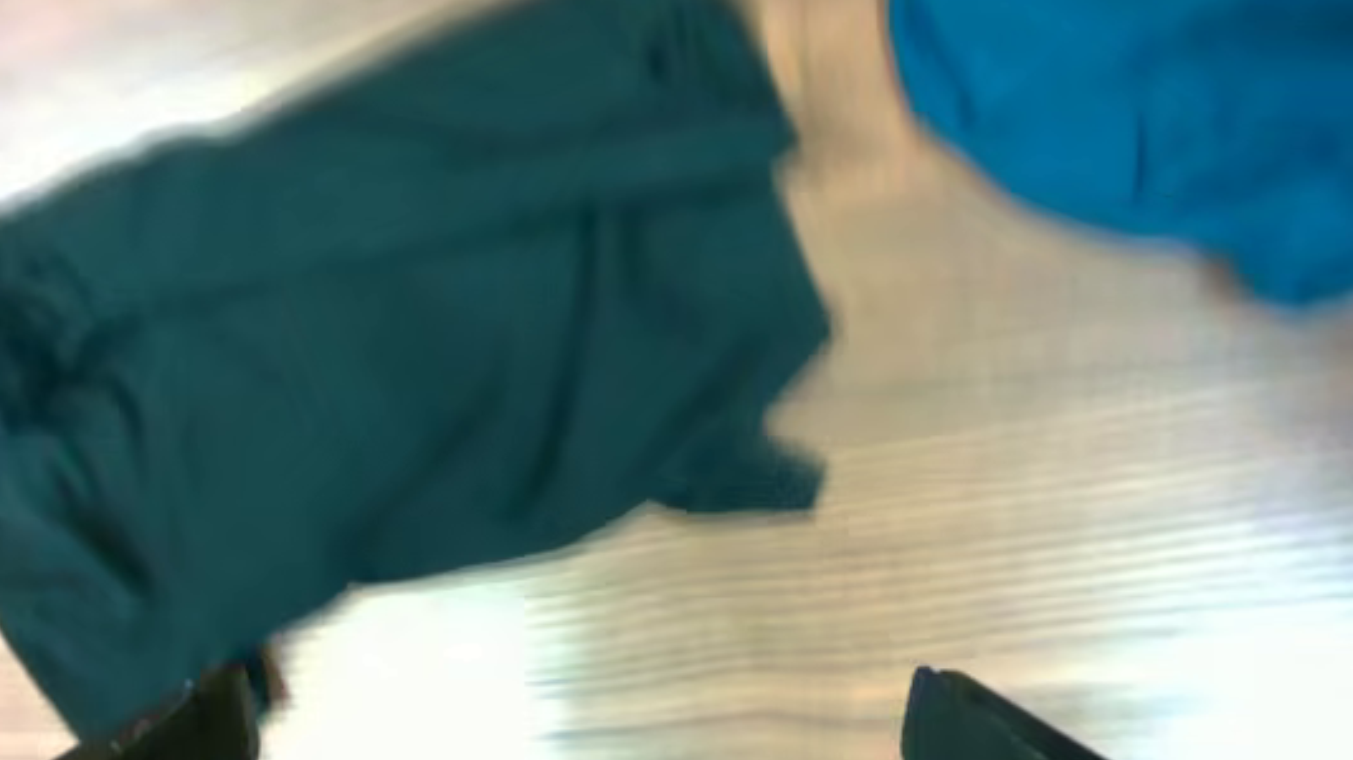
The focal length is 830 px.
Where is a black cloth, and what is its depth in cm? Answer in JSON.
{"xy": [399, 328], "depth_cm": 44.3}
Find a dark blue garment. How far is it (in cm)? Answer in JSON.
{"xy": [1171, 87], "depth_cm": 33.0}
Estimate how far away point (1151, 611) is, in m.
0.363
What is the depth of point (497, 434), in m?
0.431
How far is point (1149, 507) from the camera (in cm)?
36.1
